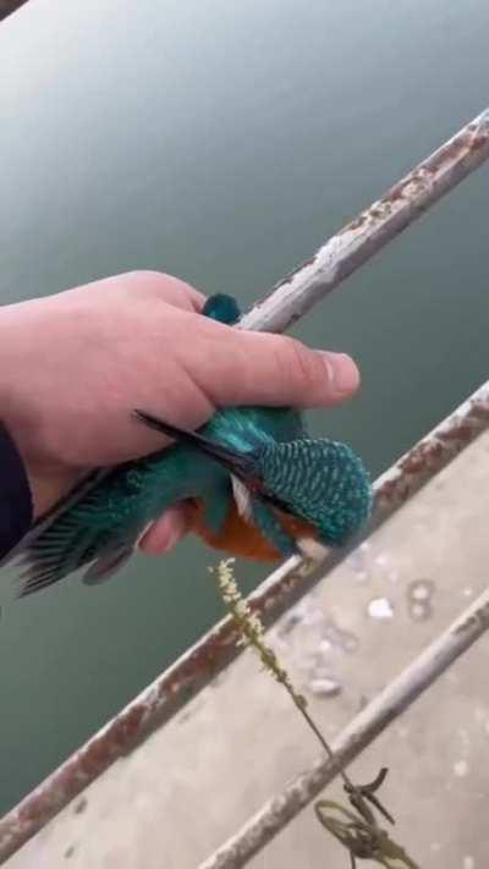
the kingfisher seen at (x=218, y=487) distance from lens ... 53.4 cm
